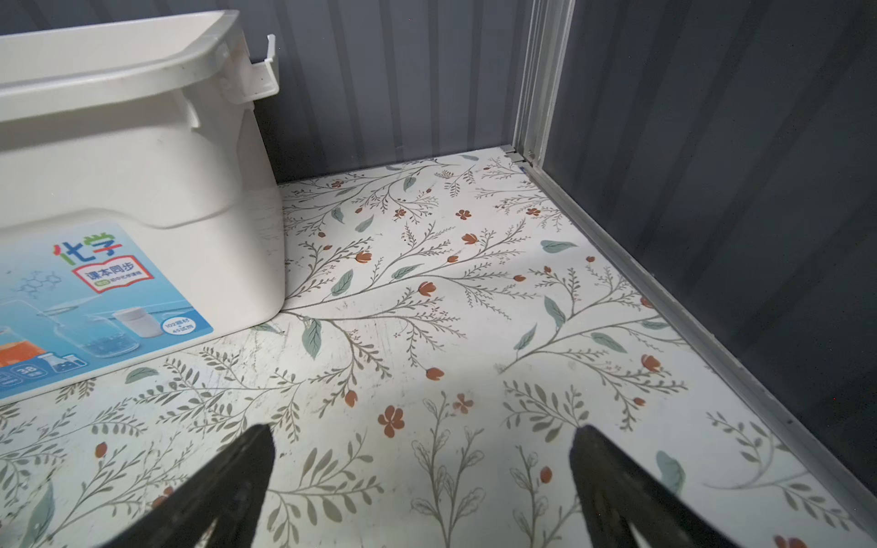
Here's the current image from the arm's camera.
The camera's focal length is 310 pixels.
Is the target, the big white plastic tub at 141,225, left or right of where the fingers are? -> left
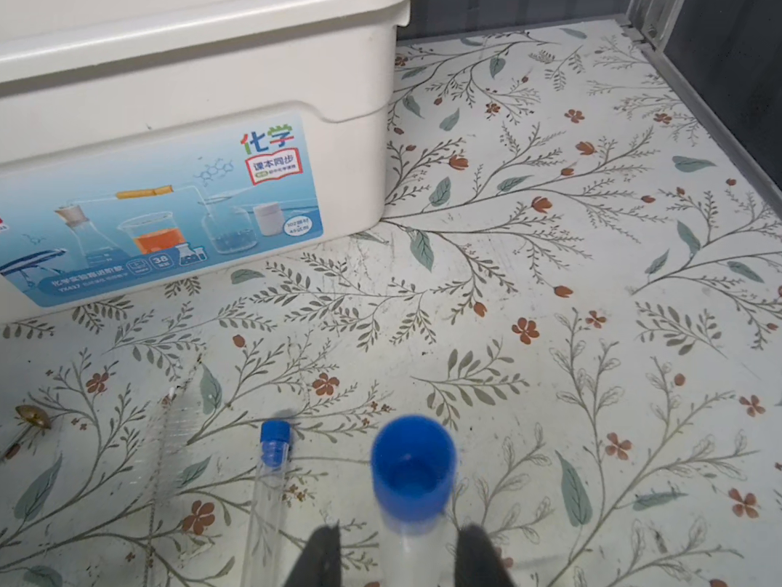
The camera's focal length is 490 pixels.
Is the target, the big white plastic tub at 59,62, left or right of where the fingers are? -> left
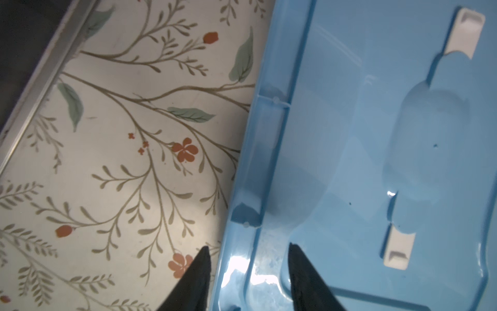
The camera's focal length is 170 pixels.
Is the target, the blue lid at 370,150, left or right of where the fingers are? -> right
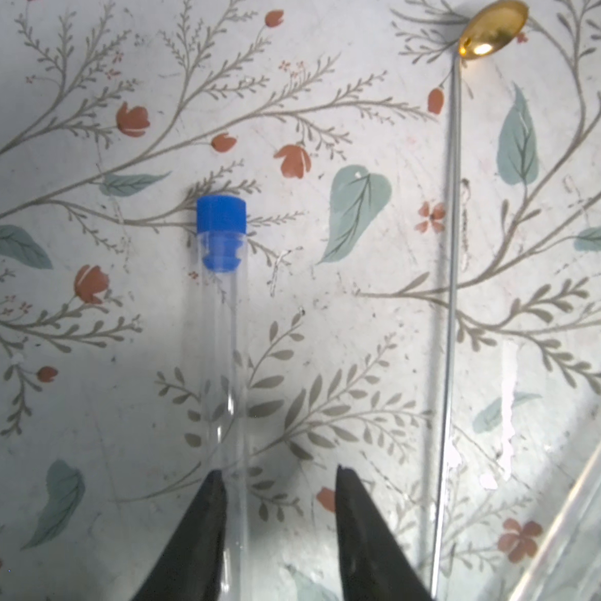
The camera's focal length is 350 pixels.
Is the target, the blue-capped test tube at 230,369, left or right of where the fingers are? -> left
